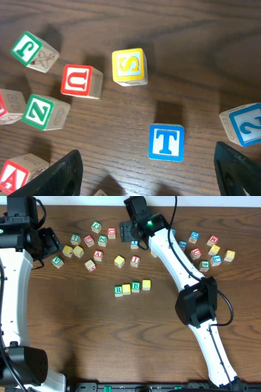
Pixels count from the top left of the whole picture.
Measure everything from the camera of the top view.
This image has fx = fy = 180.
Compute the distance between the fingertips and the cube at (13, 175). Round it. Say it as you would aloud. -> Sixteen centimetres.
